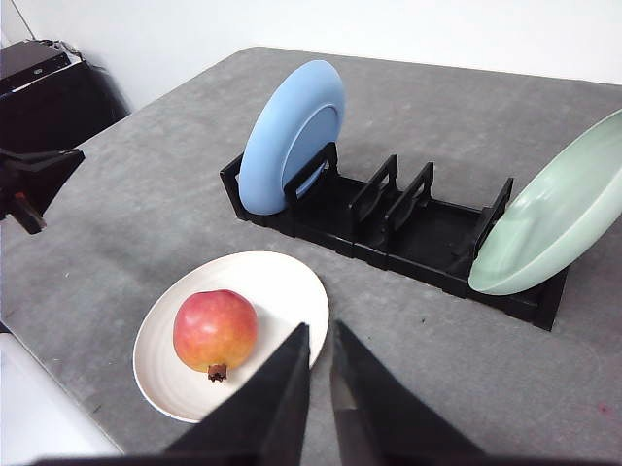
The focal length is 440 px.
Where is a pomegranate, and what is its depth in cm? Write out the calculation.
Location: (215, 329)
Edges: (192, 368), (237, 294)
Apparent span = √((237 − 192)² + (368 − 294)²) = 87 px
True span ≈ 7.8 cm
Depth = focal length × true span ÷ apparent span = 440 × 7.8 ÷ 87 = 39.4 cm
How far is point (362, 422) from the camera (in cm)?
7.6
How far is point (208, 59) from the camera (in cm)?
123.4
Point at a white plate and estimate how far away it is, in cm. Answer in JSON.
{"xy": [284, 290], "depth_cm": 48.3}
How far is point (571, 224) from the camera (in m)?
0.301
